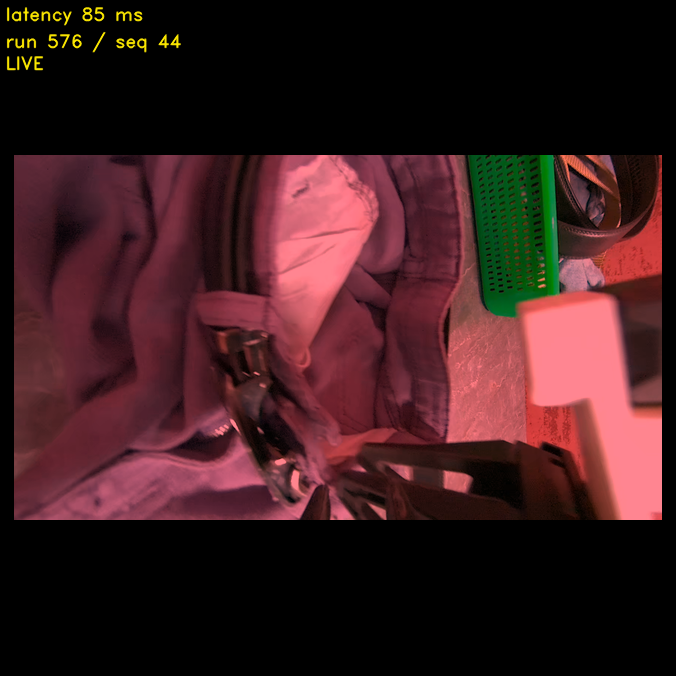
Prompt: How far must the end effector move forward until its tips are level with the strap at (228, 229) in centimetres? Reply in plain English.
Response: Moving straight along its axis, the tool tip reaches the level of the strap at (228, 229) after 4.3 centimetres.

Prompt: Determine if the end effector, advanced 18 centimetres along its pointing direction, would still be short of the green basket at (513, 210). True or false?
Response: True

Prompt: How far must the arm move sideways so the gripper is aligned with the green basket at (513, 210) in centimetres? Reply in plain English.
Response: In the left-right direction, the green basket at (513, 210) is displaced from the claw by 18.4 centimetres right.

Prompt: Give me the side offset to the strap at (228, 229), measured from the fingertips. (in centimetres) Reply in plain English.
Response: The left/right gap between the gripper fingers and the strap at (228, 229) measures 5.0 centimetres left.

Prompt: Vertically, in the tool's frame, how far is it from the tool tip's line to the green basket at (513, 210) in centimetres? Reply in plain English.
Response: The TCP, moving up or down in the tool frame to center on the green basket at (513, 210), needs to go 9.7 centimetres up.

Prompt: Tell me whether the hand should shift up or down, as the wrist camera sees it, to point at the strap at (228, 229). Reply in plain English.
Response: In the wrist camera image, pointing straight at the strap at (228, 229) requires the gripper to move up.

